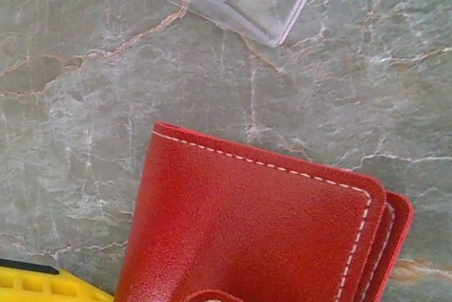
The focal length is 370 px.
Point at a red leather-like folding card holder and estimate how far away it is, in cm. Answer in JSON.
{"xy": [273, 242], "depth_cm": 9.8}
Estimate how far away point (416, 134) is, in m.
0.10
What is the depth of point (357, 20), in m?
0.10
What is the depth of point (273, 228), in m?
0.10
